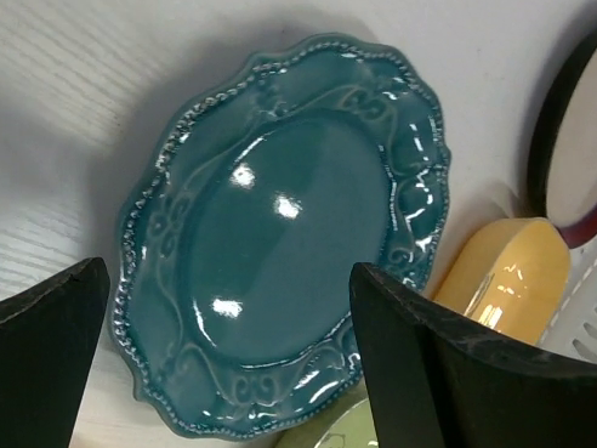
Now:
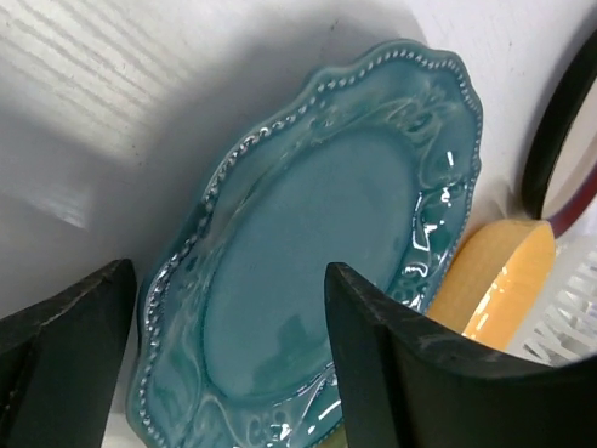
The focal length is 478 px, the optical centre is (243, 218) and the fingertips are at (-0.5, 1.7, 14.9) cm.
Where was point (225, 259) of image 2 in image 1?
[197, 214]
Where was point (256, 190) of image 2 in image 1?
[217, 155]
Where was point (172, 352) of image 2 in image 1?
[147, 282]
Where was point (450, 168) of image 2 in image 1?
[419, 155]
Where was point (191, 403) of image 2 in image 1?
[172, 342]
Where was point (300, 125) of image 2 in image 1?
[244, 99]
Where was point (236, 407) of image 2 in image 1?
[221, 362]
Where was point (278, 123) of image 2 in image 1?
[221, 94]
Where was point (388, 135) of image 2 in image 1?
[347, 121]
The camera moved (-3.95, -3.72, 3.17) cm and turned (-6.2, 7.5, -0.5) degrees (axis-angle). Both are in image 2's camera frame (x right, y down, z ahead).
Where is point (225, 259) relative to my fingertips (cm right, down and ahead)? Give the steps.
In image 1: (197, 214)
Lens distortion: small
With the camera's turn undone = (197, 214) rotated by (6.2, -7.5, 0.5) degrees = (132, 161)
Disparity in y = 161 − 259 = -98 px
Pixels from centre = 161 − 218 = -57 px
Depth = (focal length × move down − pixels from centre × move ahead) ÷ disparity = (478 × (-3.72) − (-57) × 3.17) ÷ (-98) = (-1778.16 − (-180.69)) ÷ (-98) = -1597.47 ÷ (-98) = 16.3 cm
Right of the camera = (x − centre x) × depth ÷ focal length = (225 − 243) × 16.3 ÷ 478 = -0.6 cm
Down from the camera = (y − centre y) × depth ÷ focal length = (259 − 218) × 16.3 ÷ 478 = 1.4 cm
Offset = (right, down, depth) − fingertips = (-0.6, 1.4, 16.3) − (-0.5, 1.7, 14.9) = (-0.1, -0.3, 1.4) cm
If I closed now, would that point be between the fingertips? maybe
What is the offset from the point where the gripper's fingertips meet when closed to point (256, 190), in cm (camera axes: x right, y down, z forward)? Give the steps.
In image 1: (217, 155)
Lens distortion: small
With the camera's turn undone = (217, 155) rotated by (6.2, -7.5, 0.5) degrees = (153, 99)
Disparity in x = 153 − 256 = -103 px
Pixels from centre = 153 − 243 = -90 px
Depth = (focal length × move right − pixels from centre × move ahead) ÷ disparity = (478 × (-3.95) − (-90) × 3.17) ÷ (-103) = (-1888.1 − (-285.3)) ÷ (-103) = -1602.8 ÷ (-103) = 15.6 cm
Right of the camera = (x − centre x) × depth ÷ focal length = (256 − 243) × 15.6 ÷ 478 = 0.4 cm
Down from the camera = (y − centre y) × depth ÷ focal length = (190 − 218) × 15.6 ÷ 478 = -0.9 cm
Offset = (right, down, depth) − fingertips = (0.4, -0.9, 15.6) − (-0.5, 1.7, 14.9) = (0.9, -2.6, 0.7) cm
If I closed now, would that point be between the fingertips? no
